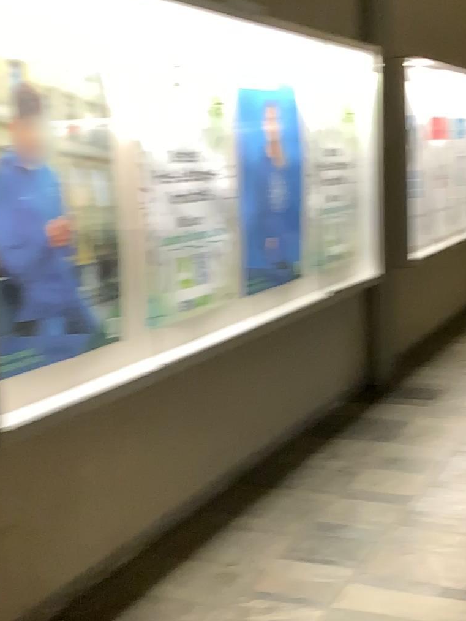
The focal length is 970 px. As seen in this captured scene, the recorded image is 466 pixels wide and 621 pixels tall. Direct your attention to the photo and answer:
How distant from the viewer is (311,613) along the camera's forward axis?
3344 millimetres

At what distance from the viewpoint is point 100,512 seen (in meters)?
3.63

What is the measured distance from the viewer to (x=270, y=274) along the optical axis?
490 cm

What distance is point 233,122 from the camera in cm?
444

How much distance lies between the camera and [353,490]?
15.0ft

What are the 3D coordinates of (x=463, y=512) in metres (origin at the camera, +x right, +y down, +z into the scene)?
(1.00, 0.88, 4.18)

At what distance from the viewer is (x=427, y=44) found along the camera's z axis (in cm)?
239

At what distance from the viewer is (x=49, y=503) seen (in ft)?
10.9

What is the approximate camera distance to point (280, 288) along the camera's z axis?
4994 millimetres

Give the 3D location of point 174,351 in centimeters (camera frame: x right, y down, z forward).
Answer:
(-24, 17, 400)

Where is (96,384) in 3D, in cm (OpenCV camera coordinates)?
(-49, 27, 351)

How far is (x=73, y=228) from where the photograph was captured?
11.0 ft

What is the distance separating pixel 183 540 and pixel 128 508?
0.38 metres

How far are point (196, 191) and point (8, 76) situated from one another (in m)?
1.28
